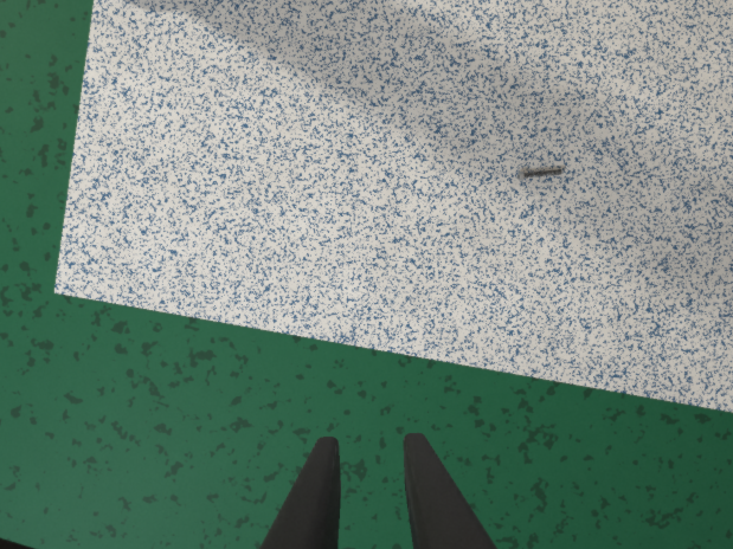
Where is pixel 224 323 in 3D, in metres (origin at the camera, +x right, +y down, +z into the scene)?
(-0.103, 0.036, 0.388)

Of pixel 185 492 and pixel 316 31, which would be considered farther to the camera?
pixel 185 492

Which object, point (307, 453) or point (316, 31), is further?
point (307, 453)

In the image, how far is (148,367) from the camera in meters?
0.390

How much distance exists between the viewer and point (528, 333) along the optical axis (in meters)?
0.386

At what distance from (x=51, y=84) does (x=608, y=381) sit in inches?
17.69

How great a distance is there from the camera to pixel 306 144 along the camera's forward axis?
376 mm

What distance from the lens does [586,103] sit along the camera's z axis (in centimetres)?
37.4

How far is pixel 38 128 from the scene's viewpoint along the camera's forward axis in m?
0.377

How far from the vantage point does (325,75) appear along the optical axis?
1.221ft

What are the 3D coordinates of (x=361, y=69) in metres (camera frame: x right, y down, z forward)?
(-0.003, -0.143, 0.372)

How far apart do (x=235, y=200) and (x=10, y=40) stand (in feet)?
0.621

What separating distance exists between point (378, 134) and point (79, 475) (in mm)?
332

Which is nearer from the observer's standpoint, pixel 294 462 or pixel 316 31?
pixel 316 31

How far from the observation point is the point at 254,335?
15.28 inches

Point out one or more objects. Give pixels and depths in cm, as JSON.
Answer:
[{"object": "bolt", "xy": [538, 174], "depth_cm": 37.3}]

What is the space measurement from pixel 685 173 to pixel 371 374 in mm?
266

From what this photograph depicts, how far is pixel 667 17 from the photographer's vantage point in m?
0.369
